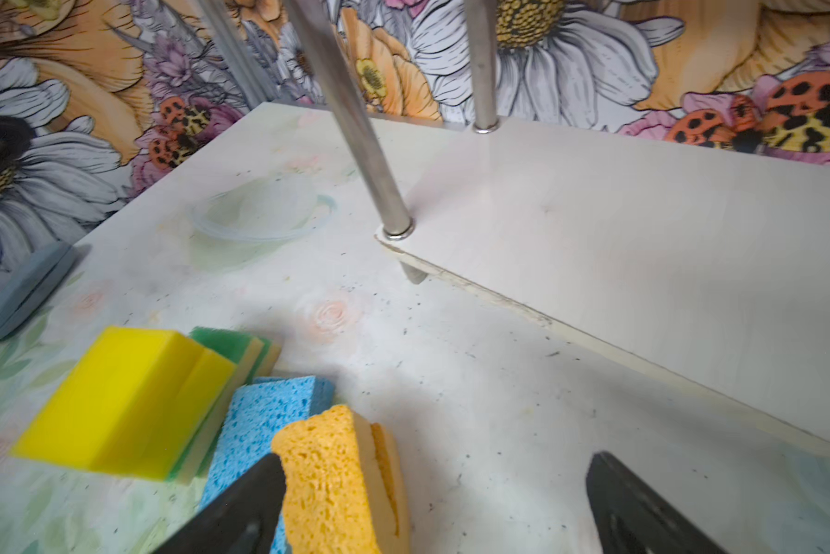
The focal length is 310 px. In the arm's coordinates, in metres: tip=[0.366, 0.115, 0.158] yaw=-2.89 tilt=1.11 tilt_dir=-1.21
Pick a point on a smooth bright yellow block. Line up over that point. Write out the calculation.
Smooth bright yellow block: at (211, 373)
Going straight down, the gripper lands at: (478, 507)
Error right in the image ≈ -0.196 m
Error up in the image ≈ 0.084 m
Image right, in the arm's axes = (cos(yaw), sin(yaw)) = (cos(-2.89), sin(-2.89)) = (-0.969, -0.249)
Image up, in the arm's axes = (-sin(yaw), cos(yaw)) = (0.249, -0.969)
Move = error right · image right + error up · image up = -0.196 · (-0.969, -0.249) + 0.084 · (0.249, -0.969) = (0.211, -0.033) m
Target = tip + move = (0.366, 0.115) + (0.211, -0.033) = (0.577, 0.082) m
Length of the move = √(0.211² + (-0.033)²) = 0.214 m
Lined up already (within 0.02 m)? 0.214 ≥ 0.02, so no
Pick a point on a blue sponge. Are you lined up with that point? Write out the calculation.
Blue sponge: at (267, 406)
Going straight down, the gripper lands at: (478, 507)
Error right in the image ≈ -0.164 m
Error up in the image ≈ 0.066 m
Image right, in the arm's axes = (cos(yaw), sin(yaw)) = (cos(-2.89), sin(-2.89)) = (-0.969, -0.249)
Image up, in the arm's axes = (-sin(yaw), cos(yaw)) = (0.249, -0.969)
Move = error right · image right + error up · image up = -0.164 · (-0.969, -0.249) + 0.066 · (0.249, -0.969) = (0.175, -0.023) m
Target = tip + move = (0.366, 0.115) + (0.175, -0.023) = (0.541, 0.092) m
Length of the move = √(0.175² + (-0.023)²) = 0.177 m
Lined up (within 0.02 m)? 0.177 ≥ 0.02, so no
